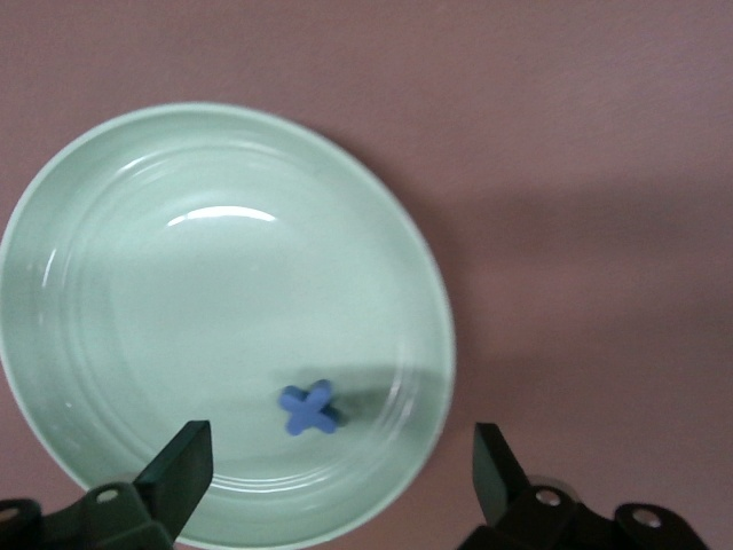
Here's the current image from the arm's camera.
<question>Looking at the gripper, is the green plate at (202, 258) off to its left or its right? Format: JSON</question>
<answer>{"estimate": "left"}</answer>
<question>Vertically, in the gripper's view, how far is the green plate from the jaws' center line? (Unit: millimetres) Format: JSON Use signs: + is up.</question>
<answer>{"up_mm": 69}</answer>
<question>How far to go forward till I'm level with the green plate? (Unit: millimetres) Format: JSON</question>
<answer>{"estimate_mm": 42}</answer>
